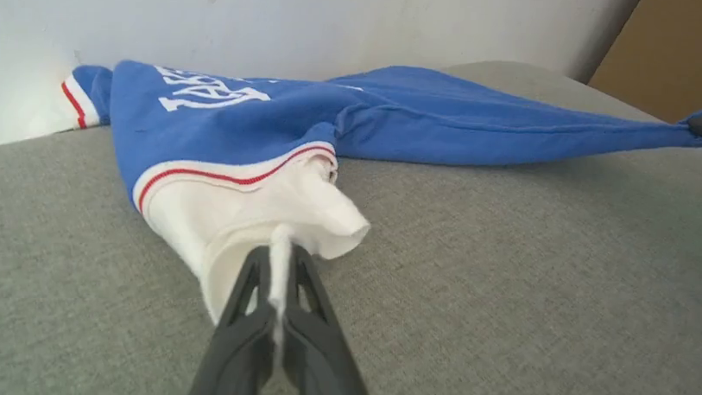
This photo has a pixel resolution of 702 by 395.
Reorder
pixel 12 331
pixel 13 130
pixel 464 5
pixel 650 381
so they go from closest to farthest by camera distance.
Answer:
pixel 12 331 → pixel 650 381 → pixel 13 130 → pixel 464 5

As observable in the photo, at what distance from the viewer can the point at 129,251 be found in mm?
171

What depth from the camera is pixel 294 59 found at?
489 mm

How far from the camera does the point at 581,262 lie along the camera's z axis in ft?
0.72

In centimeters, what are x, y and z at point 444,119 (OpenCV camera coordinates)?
(5.5, -4.7, 26.5)

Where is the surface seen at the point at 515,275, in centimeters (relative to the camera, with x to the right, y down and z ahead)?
(7.3, 3.5, 20.4)

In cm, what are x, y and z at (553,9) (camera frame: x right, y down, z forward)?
(35.5, -33.2, 79.9)

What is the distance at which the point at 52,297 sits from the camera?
0.474 feet

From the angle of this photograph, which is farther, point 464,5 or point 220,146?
point 464,5

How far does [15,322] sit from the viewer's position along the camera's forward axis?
13.3 centimetres

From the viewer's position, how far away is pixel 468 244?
21.3 centimetres

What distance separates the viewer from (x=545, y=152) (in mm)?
275

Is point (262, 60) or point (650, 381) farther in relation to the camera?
point (262, 60)

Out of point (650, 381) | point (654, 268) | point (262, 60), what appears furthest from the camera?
point (262, 60)

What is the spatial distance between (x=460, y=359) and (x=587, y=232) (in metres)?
0.12

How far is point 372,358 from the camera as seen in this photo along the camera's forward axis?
0.511 ft

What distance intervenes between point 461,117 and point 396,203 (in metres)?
0.09

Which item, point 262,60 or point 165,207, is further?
point 262,60

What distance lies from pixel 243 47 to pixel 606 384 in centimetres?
40.6

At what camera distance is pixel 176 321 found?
0.15 metres

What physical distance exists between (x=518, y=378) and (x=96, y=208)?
0.625ft

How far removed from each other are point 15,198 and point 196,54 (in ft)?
0.87

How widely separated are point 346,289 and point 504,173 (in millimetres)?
140
